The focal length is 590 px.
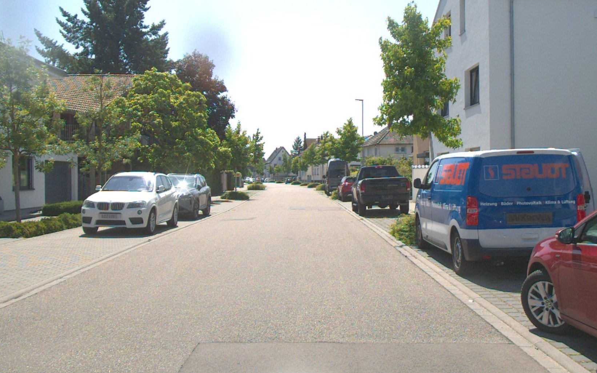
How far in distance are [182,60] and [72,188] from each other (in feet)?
80.3

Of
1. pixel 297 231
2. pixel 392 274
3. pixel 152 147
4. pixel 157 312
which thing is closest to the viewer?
pixel 157 312

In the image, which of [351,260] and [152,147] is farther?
[152,147]

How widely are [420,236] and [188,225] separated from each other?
9772 millimetres

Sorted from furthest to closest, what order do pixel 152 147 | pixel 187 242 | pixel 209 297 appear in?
pixel 152 147 → pixel 187 242 → pixel 209 297

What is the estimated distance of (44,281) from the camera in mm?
9183

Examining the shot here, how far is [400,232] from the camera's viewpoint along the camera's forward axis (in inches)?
560

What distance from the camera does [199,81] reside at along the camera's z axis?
52.6m

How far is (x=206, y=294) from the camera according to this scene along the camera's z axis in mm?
7780

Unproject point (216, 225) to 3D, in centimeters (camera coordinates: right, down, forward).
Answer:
(-275, 126, 1982)

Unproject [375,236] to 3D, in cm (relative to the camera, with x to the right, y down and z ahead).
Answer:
(197, 123, 1500)

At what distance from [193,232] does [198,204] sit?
241 inches

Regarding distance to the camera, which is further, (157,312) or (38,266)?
(38,266)

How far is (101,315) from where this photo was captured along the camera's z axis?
681 cm

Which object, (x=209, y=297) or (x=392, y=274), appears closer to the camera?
(x=209, y=297)

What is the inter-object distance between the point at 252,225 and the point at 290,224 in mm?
1229

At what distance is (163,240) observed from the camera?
15.3 metres

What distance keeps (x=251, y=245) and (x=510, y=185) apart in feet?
21.1

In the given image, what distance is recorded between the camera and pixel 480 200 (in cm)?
858

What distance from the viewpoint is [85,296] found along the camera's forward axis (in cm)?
801

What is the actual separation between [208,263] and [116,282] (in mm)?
2031

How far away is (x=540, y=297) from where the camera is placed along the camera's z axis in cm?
582

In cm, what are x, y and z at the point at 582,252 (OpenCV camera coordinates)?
(251, 56, 512)
